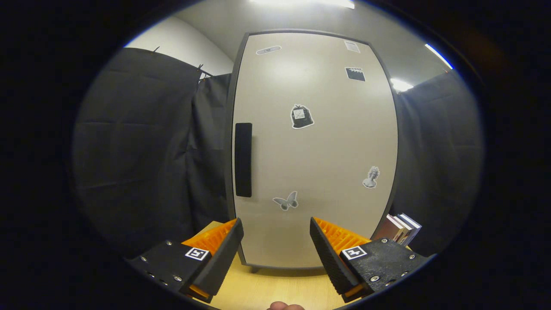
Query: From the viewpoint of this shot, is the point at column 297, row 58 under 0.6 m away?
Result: yes
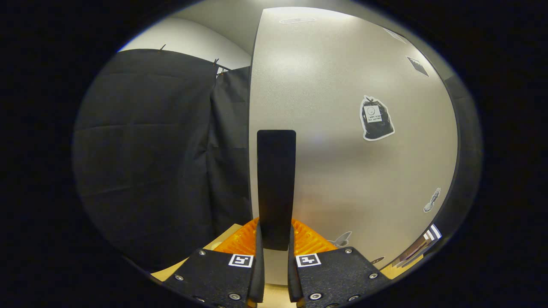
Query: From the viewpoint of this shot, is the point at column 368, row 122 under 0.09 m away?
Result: no
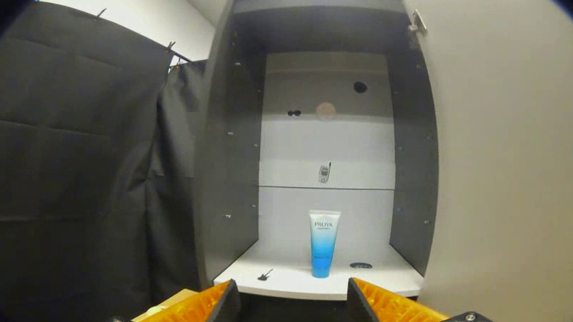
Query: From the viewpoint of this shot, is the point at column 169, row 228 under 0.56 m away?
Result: no
